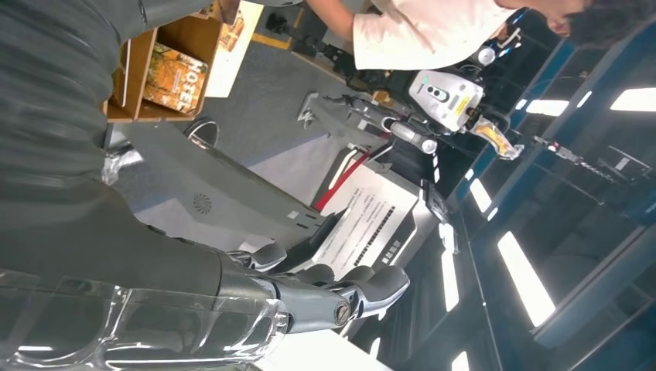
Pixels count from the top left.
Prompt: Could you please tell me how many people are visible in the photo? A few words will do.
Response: One person

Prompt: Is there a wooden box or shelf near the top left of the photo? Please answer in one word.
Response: Yes

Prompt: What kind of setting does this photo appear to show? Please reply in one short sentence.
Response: It appears to be an indoor workspace with robotic equipment and bright ceiling lights.

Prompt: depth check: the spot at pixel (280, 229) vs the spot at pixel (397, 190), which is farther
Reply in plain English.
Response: the spot at pixel (397, 190)

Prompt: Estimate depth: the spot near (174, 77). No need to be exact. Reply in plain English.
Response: I'd say 1 foot.

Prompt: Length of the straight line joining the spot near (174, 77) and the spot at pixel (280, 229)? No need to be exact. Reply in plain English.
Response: Looks like 3 feet.

